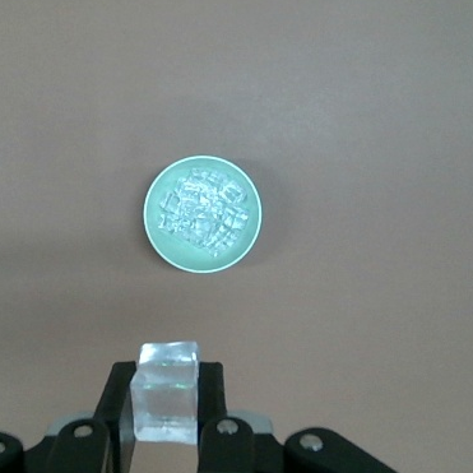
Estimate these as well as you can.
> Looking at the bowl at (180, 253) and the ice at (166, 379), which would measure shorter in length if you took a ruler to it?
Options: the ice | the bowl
the ice
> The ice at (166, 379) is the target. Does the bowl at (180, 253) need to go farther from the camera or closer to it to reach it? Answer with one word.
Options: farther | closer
closer
